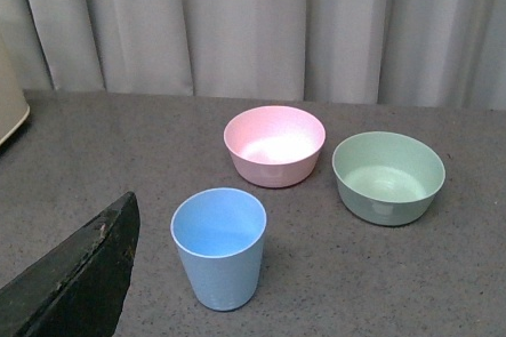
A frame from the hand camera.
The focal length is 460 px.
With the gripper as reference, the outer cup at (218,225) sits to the left.
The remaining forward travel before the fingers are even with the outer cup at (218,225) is 22.4 cm.
